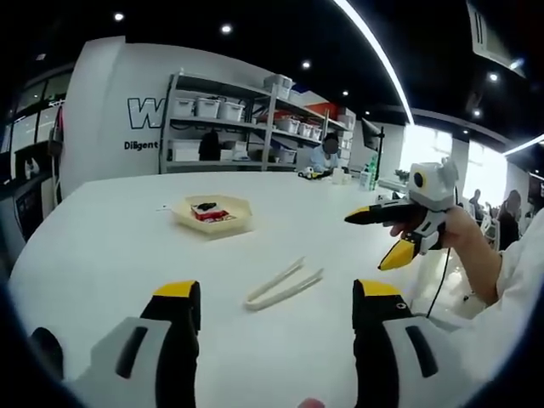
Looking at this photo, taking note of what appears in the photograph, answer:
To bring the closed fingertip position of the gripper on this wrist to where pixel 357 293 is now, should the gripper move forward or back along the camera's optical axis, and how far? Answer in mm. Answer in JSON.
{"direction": "back", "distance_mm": 33}

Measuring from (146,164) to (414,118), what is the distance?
6341 millimetres

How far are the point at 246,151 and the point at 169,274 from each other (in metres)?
2.616

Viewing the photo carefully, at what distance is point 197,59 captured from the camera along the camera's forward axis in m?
1.917

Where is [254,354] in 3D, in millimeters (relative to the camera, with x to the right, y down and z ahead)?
(-22, 153, 134)

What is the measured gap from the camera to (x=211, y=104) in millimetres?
1839

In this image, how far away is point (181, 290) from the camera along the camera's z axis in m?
0.084

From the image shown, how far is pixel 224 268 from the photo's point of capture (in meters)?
0.268

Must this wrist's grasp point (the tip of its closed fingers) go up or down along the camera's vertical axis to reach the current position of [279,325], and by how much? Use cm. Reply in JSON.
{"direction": "down", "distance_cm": 9.3}

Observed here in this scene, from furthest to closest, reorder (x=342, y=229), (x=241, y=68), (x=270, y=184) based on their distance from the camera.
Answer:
(x=241, y=68) > (x=270, y=184) > (x=342, y=229)

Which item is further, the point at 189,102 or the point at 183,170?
the point at 183,170

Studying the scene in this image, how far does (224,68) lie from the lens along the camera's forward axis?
7.398 ft

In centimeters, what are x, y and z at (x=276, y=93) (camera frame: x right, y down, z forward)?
(1.3, -172.4, 241.8)

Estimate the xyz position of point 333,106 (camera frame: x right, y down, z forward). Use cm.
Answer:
(156.6, -263.4, 418.2)

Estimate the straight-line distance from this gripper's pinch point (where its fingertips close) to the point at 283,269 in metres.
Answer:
0.155

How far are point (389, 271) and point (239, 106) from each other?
2402 millimetres

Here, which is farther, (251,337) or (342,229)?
(342,229)

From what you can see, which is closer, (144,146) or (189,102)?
(189,102)

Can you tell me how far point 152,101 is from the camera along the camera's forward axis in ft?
5.797

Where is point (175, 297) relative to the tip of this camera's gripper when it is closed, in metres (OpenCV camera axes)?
(-0.052, 0.000, -0.047)

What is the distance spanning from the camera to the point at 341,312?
0.658ft

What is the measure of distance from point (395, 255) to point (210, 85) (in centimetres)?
259.2

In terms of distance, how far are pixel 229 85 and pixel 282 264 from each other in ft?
7.972

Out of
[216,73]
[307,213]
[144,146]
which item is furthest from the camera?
[216,73]

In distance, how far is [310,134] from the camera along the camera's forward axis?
325.0 centimetres

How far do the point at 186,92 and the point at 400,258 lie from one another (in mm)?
2852

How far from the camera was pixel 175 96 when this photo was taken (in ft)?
6.252
